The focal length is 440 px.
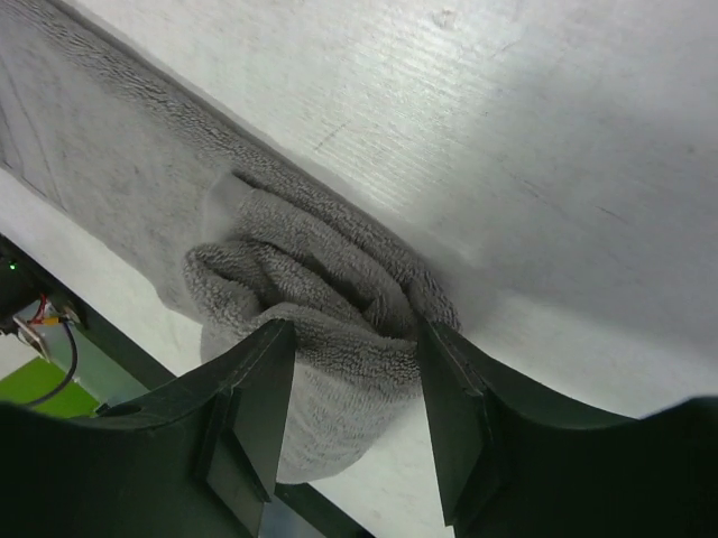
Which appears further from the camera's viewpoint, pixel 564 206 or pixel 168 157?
pixel 168 157

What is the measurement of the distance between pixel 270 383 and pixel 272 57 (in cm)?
10.8

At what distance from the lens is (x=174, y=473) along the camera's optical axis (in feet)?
0.183

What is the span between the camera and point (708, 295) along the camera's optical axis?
4.52 inches

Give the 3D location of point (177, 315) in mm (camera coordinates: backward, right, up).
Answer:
(-355, -144, -39)

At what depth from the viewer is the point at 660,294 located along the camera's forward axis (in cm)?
12.2

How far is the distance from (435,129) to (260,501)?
0.110 meters

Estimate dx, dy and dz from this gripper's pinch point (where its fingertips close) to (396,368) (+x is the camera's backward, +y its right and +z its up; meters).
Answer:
(-0.003, 0.017, -0.016)

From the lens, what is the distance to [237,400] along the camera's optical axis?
0.083m

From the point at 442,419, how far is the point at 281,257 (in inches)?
3.58

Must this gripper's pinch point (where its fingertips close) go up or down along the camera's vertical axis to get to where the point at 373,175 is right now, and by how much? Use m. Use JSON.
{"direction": "up", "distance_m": 0.051}

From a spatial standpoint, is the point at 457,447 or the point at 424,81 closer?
the point at 457,447

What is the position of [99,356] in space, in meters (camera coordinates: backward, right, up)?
(-0.661, -0.389, -0.135)

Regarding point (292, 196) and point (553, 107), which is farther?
point (292, 196)

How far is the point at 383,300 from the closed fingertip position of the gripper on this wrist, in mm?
21

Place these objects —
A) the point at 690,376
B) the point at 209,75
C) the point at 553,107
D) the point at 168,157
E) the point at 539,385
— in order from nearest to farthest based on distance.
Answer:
the point at 539,385 → the point at 553,107 → the point at 690,376 → the point at 209,75 → the point at 168,157

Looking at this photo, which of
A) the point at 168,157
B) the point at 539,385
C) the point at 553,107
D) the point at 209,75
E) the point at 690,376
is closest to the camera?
the point at 539,385

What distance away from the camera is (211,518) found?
0.071m

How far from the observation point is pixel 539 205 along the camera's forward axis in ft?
0.415

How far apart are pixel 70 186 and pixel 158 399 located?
29.1 centimetres

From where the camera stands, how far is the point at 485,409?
7.6 centimetres

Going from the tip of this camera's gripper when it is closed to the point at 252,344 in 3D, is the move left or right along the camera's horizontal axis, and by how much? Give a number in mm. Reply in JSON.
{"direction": "left", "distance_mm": 24}

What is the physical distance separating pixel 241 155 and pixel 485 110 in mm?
103

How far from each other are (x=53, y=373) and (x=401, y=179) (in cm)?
136.5

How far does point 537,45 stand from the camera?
104 millimetres

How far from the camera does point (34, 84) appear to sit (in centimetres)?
24.4

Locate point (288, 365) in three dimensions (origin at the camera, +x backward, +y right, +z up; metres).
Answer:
(-0.140, -0.021, -0.031)
